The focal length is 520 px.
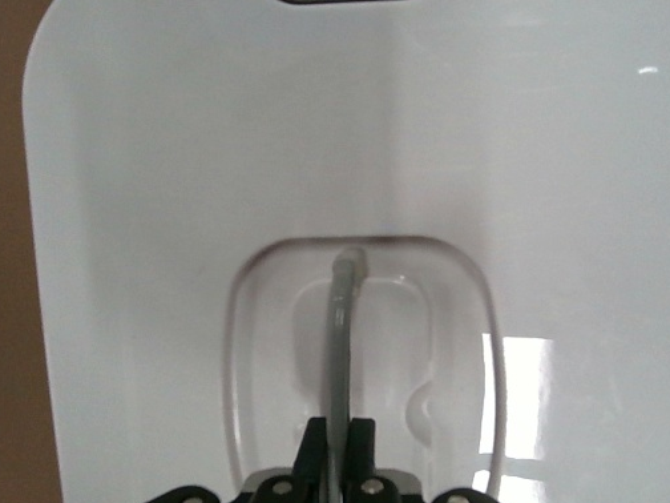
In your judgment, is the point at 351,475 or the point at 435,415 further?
the point at 435,415

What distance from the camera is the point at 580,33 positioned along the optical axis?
0.20m

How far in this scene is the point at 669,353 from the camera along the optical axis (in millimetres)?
209

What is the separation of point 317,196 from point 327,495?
4.11 inches

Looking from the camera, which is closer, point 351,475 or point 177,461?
point 351,475

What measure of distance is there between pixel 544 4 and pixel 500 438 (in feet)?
0.56

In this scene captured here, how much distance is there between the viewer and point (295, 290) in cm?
20.5

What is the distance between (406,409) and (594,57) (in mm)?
156

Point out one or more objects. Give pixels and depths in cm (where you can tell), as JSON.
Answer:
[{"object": "thin clear handle", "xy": [338, 308]}, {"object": "lid", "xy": [169, 213], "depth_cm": 20.4}]

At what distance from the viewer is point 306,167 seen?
0.20 m

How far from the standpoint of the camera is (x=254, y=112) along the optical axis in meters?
0.22

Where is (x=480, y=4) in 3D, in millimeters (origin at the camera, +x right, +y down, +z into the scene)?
(57, -96, 200)

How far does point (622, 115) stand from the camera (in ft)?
0.65

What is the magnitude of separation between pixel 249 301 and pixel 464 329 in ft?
0.28

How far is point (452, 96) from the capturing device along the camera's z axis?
0.21m

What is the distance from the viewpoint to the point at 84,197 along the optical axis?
23.7 cm

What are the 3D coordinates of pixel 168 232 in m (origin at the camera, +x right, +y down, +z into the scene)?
(-0.064, -0.007, 0.206)
